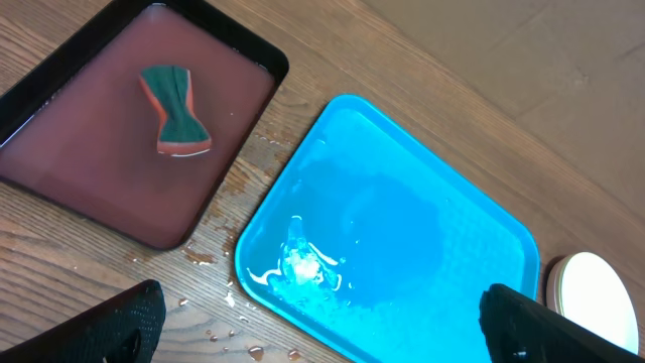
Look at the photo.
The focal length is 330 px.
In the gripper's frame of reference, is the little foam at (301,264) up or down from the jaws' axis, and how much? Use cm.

Down by 16.9 centimetres.

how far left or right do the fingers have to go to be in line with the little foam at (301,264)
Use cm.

Left by 2.4 centimetres.

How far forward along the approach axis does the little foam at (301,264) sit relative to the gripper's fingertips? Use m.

0.215 metres.

